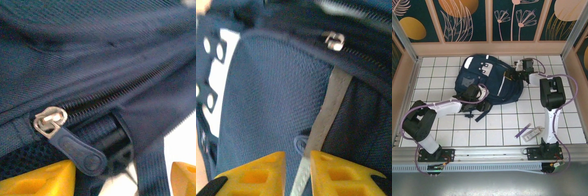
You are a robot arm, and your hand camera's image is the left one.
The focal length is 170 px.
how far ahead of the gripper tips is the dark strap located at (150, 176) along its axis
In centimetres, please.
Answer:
2.4 cm along the approach axis.
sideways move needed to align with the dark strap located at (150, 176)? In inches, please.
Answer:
0.8 in right, approximately.
